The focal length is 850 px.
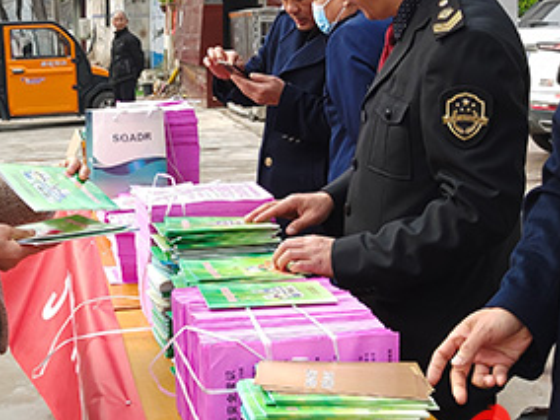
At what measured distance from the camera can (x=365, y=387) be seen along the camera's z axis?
47.8 inches

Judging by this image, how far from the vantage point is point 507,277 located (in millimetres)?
1519

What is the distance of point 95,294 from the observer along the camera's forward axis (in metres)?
2.43

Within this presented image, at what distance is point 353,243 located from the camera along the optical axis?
172cm

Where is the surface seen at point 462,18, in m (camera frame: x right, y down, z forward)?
(0.37, -0.40, 1.77)

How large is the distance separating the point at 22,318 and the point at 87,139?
103cm

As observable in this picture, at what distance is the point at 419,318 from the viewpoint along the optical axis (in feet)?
6.36

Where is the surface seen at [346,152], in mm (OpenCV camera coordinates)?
(221, -198, 2918)

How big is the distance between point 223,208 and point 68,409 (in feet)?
2.39

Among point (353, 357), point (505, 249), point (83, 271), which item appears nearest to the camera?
point (353, 357)

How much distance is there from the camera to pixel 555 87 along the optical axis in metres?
7.71

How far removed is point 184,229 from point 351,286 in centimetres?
36

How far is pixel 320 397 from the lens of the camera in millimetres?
1186

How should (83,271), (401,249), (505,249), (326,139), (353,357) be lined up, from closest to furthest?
1. (353,357)
2. (401,249)
3. (505,249)
4. (83,271)
5. (326,139)

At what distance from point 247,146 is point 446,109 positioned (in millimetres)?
8729

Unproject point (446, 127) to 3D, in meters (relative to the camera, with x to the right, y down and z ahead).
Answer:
(0.33, -0.17, 1.75)

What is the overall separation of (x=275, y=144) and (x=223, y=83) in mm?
848

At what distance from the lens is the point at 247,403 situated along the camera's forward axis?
120 centimetres

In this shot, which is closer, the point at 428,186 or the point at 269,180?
the point at 428,186

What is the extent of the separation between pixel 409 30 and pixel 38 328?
5.60 feet

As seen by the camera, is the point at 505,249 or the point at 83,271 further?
the point at 83,271

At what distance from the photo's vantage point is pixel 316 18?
12.2 feet
